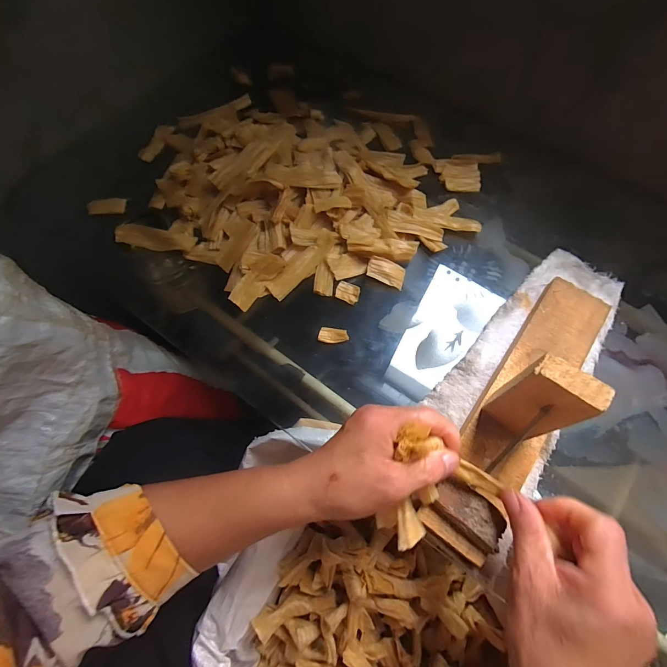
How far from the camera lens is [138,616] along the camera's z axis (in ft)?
0.789

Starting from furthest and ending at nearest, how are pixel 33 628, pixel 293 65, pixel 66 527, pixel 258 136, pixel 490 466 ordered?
pixel 293 65 > pixel 258 136 > pixel 490 466 > pixel 66 527 > pixel 33 628

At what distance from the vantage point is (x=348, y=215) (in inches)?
15.88

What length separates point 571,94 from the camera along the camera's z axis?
0.404m

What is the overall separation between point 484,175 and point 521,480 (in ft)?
1.180

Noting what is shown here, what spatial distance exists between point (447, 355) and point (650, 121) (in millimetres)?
336

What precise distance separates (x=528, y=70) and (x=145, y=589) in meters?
0.636

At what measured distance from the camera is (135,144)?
563 millimetres

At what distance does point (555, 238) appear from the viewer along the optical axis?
40.9 centimetres

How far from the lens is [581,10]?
0.367m

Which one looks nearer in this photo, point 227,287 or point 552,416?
point 552,416

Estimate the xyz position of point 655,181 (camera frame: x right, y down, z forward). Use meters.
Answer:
(0.362, -0.171, 0.393)

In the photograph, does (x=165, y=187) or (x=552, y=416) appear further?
(x=165, y=187)

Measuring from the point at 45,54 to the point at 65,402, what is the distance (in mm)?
430

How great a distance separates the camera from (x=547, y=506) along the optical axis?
9.47 inches

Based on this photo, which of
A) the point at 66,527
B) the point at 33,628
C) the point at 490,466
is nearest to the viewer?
the point at 33,628

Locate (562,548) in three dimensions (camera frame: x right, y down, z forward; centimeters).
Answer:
(15.4, 14.4, 23.3)

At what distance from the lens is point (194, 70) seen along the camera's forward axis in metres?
0.556

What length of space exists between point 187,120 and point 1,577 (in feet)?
1.721

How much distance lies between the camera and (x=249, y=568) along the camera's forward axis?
0.333 meters

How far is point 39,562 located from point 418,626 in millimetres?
317

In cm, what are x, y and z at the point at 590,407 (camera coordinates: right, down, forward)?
(15.4, 4.4, 20.8)
